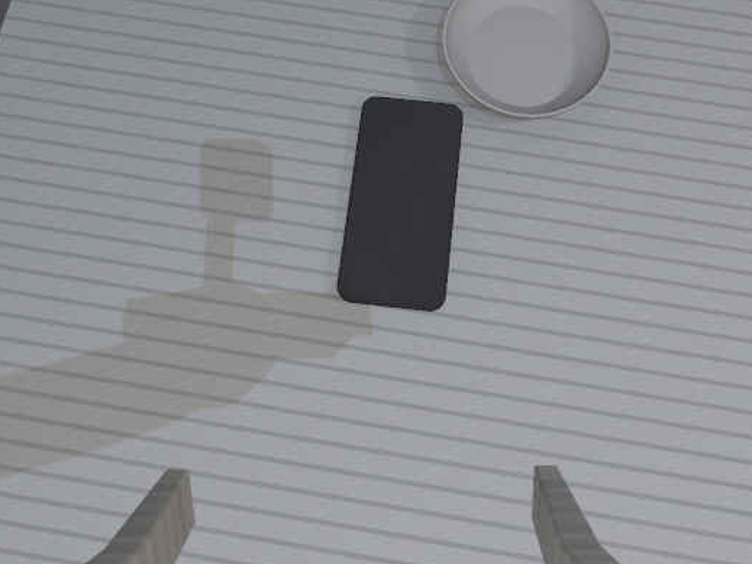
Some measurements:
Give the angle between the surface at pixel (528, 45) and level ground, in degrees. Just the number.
0
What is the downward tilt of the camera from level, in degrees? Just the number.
77
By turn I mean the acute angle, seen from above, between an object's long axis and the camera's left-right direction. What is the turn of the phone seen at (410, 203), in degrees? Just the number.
83
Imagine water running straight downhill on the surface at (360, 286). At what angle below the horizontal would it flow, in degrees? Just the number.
0
